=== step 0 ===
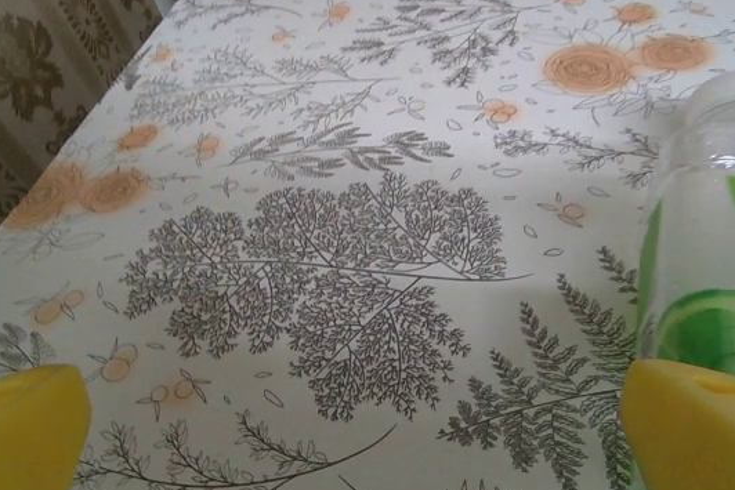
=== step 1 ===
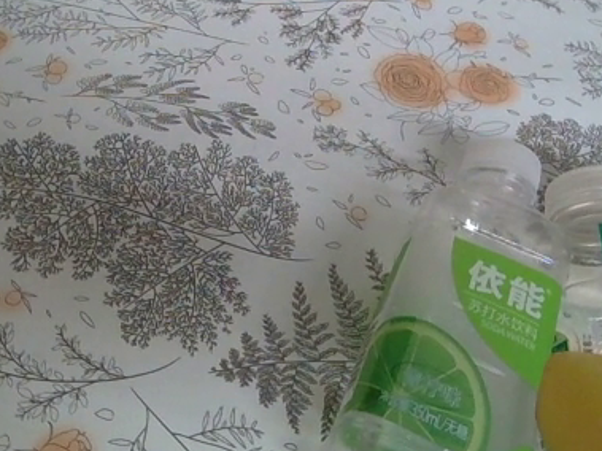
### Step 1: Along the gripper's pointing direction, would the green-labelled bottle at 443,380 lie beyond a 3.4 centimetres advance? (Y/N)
Y

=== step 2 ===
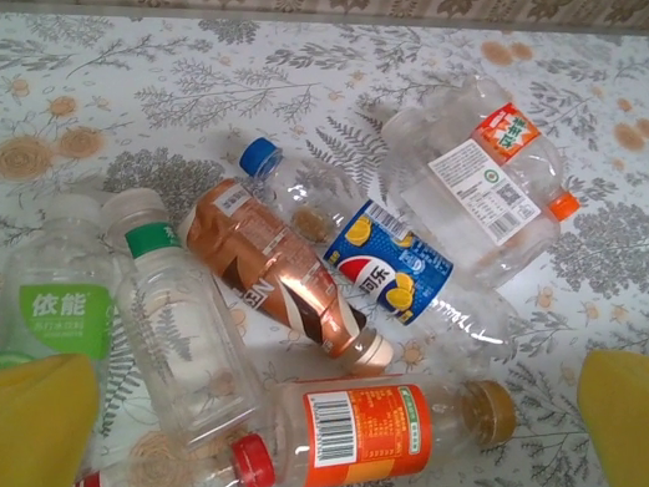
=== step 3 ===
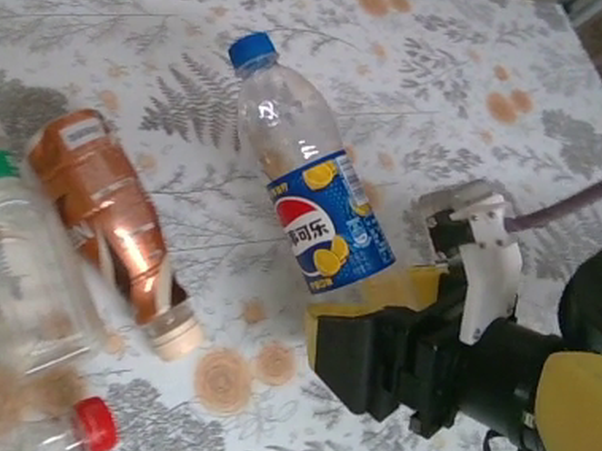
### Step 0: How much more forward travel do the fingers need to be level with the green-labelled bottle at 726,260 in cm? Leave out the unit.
3.6

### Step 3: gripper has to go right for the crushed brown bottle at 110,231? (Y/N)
N

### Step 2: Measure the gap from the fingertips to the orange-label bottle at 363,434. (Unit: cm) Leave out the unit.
19.7

